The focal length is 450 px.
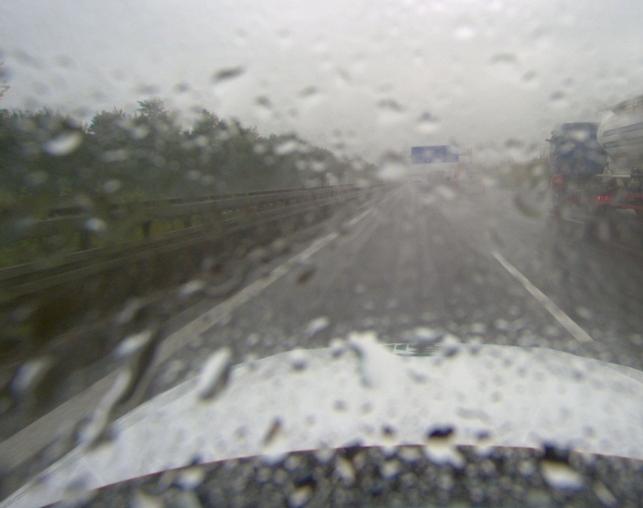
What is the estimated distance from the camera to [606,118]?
1438cm

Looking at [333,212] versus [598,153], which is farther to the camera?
[333,212]

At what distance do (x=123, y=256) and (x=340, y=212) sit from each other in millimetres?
14855

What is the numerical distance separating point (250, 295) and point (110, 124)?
168ft

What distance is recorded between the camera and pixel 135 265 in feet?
23.7

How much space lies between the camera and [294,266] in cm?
832

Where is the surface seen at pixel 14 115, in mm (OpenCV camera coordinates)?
(-23867, -11346, 39808)

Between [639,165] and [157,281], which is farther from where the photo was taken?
[639,165]

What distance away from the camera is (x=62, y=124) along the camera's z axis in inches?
1604

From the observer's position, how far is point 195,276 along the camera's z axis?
27.0ft

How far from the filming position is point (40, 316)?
18.6 ft

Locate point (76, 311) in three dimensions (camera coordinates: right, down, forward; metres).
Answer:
(-2.72, 0.57, 6.03)

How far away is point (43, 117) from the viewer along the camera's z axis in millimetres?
40178

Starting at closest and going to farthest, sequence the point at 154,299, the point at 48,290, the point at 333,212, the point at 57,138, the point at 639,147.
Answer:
the point at 48,290
the point at 154,299
the point at 639,147
the point at 333,212
the point at 57,138

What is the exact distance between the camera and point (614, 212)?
41.9 ft

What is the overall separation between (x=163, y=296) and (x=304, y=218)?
9.86 meters

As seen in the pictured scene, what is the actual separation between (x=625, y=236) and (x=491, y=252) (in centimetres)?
755

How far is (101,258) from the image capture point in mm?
6368

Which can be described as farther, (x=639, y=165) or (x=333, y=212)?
(x=333, y=212)

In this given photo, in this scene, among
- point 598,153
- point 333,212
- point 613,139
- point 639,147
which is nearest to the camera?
point 639,147

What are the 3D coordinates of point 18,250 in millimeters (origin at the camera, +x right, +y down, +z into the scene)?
(-4173, -166, 7431)

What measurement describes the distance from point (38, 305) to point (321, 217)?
1268cm

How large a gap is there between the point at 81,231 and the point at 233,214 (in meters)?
5.49
